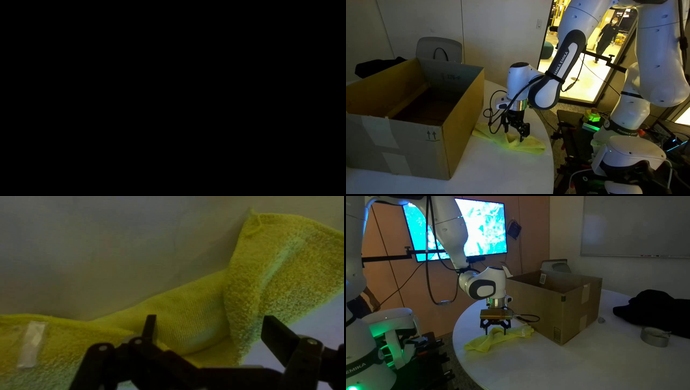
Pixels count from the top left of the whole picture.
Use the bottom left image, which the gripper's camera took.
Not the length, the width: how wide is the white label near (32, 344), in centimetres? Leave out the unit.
1.4
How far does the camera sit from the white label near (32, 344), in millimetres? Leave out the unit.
159
